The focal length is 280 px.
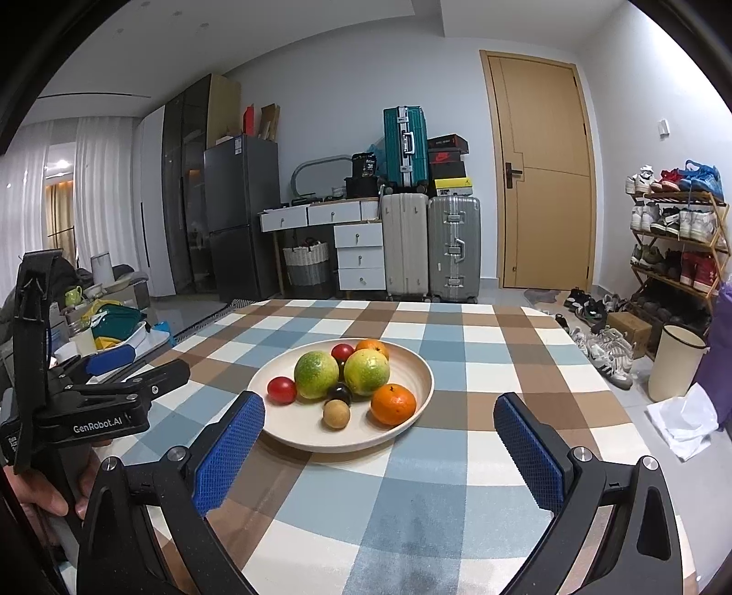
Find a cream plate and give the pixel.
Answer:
[420, 389]

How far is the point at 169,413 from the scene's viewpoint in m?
0.254

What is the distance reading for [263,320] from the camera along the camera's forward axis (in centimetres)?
54.3

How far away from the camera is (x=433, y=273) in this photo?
1.844 m

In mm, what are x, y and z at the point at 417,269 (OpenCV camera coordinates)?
(259, -321, 1858)

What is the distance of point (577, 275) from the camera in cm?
201.3

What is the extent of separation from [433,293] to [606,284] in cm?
157.0

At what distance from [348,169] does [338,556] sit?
95.16 inches

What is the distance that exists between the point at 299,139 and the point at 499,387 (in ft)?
8.644

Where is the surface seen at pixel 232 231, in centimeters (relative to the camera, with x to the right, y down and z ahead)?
(-121.1, -70.9, 202.0)

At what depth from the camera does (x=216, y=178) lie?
1.880 metres

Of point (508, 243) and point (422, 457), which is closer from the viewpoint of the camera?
point (422, 457)

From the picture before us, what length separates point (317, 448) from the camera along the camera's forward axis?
198 mm

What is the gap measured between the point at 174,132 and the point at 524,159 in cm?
340.3

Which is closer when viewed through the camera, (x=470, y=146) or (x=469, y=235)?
(x=469, y=235)

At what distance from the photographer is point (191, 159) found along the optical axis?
1969mm

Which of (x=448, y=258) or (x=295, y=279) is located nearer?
(x=448, y=258)

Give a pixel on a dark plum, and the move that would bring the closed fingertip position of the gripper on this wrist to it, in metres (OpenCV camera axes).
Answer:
[339,392], offset (-0.040, 0.037, 0.136)

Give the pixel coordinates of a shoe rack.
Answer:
[676,247]

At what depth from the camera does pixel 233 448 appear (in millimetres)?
79

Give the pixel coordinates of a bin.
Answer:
[675,362]
